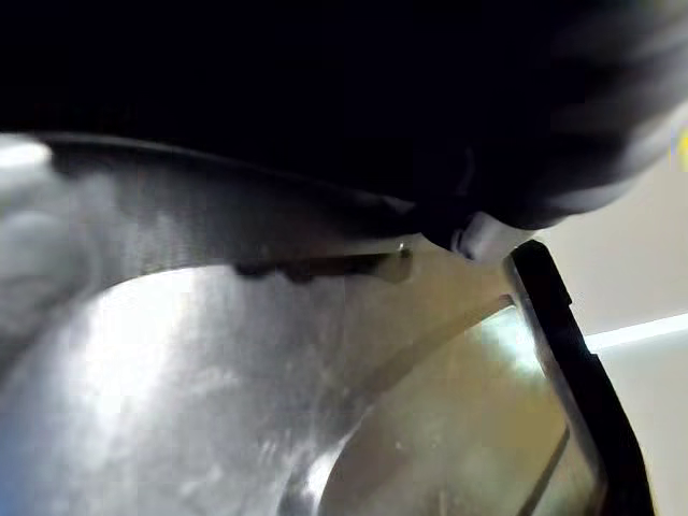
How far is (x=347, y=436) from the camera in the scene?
0.081 m

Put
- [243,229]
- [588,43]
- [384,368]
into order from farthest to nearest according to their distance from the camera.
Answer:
1. [384,368]
2. [243,229]
3. [588,43]

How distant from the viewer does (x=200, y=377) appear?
0.061 m

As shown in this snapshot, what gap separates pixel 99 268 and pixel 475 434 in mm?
122

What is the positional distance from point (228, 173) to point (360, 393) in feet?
0.203

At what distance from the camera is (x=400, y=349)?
0.100m

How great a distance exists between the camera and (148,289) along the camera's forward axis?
2.38 inches

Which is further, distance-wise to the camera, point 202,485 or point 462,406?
point 462,406

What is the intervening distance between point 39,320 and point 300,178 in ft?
0.185

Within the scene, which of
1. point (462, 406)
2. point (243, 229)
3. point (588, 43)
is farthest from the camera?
point (462, 406)

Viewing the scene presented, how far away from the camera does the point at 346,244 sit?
88mm

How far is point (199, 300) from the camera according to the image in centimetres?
6.4

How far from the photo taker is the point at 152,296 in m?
0.060

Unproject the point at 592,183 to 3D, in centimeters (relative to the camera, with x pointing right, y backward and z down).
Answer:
(4.6, -6.3, -1.8)

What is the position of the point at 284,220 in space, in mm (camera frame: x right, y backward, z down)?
(-16, -78, -13)

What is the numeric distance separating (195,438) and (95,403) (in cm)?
1.6

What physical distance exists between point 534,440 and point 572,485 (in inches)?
1.97

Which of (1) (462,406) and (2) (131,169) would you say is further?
(1) (462,406)

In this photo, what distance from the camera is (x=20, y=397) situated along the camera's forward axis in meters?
0.046

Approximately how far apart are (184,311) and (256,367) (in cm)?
1.8

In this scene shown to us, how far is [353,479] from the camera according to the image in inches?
3.13

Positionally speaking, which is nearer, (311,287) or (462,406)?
(311,287)

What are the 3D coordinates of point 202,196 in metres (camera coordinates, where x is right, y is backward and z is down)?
(-0.030, -0.069, -0.016)
